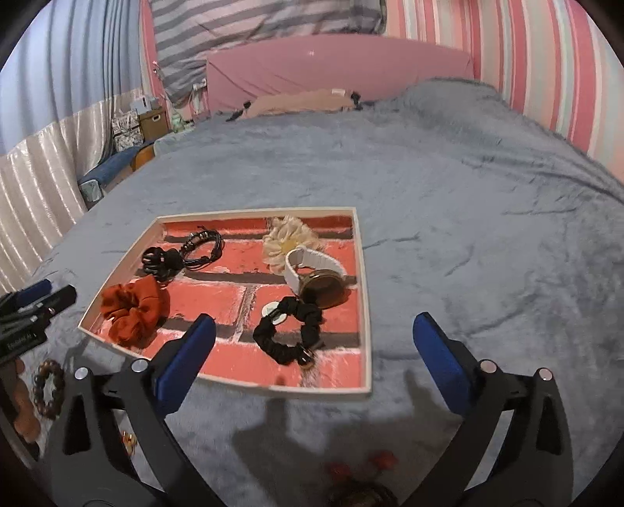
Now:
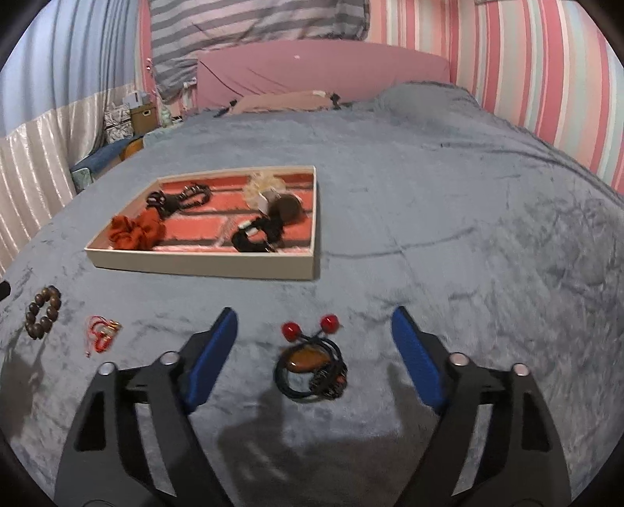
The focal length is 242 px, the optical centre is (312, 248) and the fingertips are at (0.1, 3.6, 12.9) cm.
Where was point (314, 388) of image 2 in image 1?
out of view
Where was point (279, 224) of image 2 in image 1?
[316, 316]
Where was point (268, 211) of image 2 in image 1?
[300, 292]
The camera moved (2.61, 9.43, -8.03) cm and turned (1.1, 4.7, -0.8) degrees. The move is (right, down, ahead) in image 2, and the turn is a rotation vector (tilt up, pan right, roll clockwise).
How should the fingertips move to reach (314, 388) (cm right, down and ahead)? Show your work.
In image 1: out of view, so can't triangulate
Depth by eye ≈ 15.1 cm
Right of the camera ≈ 0.2 cm
Down from the camera ≈ 10.0 cm
Offset = (right, down, depth) − fingertips = (0.2, 10.0, 15.1) − (0.1, 3.6, 12.9) = (0.1, 6.4, 2.2) cm
Between the fingers? no
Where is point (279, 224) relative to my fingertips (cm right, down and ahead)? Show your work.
In image 1: (316, 316)
Lens distortion: small
Without the rotation = (316, 316) rotated by (-1.1, -4.7, 0.8) degrees = (295, 321)
Parallax in y = 321 − 224 = 97 px
Pixels from centre = 321 − 248 = 73 px
Depth = (focal length × move down − pixels from centre × move ahead) / parallax = (242 × 9.43 − 73 × (-8.03)) / 97 = (2282.06 − (-586.19)) / 97 = 2868.25 / 97 = 29.6 cm
Right of the camera = (x − centre x) × depth / focal length = (279 − 312) × 29.6 / 242 = -4.0 cm
Down from the camera = (y − centre y) × depth / focal length = (224 − 248) × 29.6 / 242 = -2.9 cm
Offset = (right, down, depth) − fingertips = (-4.0, -2.9, 29.6) − (0.1, 3.6, 12.9) = (-4.1, -6.5, 16.7) cm
Between the fingers? no
